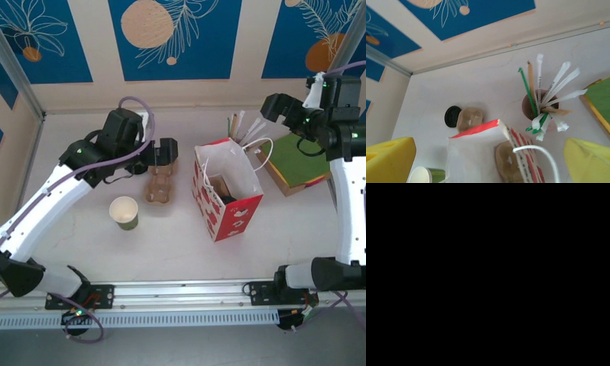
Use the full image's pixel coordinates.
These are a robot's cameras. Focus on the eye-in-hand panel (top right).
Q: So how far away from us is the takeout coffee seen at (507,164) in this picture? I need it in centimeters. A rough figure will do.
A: 45 cm
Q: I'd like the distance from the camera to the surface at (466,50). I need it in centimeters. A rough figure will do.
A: 73 cm
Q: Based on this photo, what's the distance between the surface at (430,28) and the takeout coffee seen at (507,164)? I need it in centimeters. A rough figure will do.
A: 59 cm
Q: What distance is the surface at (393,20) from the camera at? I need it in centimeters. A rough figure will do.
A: 59 cm
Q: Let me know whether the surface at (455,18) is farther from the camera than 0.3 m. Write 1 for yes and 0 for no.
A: 1
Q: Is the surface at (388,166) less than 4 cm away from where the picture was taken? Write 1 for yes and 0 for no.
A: 0
